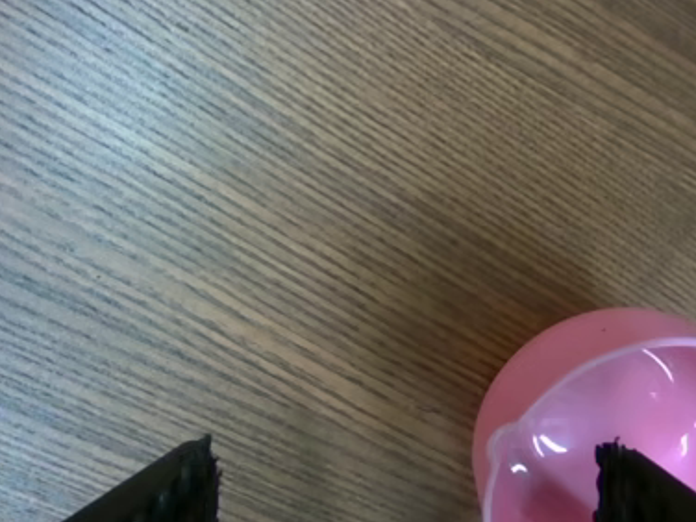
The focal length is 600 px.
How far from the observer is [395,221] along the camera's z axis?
153 millimetres

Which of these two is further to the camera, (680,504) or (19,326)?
(19,326)

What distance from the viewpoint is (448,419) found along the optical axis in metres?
0.158

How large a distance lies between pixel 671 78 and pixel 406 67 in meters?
0.074

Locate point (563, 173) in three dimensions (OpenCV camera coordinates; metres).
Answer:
(0.058, -0.024, 0.156)

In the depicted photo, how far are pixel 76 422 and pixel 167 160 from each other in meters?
0.066

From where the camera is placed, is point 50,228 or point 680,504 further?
point 50,228

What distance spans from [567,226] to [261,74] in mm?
87

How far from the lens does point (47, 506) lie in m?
0.151

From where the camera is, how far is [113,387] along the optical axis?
0.493 feet

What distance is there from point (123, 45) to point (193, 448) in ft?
0.321

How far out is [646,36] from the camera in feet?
0.508

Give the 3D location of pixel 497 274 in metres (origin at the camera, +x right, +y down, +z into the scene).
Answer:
(0.040, 0.004, 0.156)

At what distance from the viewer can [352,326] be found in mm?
154

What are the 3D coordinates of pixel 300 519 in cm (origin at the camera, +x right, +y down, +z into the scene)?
(-1.2, 6.7, 15.6)

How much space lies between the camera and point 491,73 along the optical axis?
152 mm

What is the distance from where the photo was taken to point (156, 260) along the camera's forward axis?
149 millimetres

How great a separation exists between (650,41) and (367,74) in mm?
79

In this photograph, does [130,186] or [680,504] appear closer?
[680,504]

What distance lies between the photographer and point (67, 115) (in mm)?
145

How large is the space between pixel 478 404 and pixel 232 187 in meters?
0.084
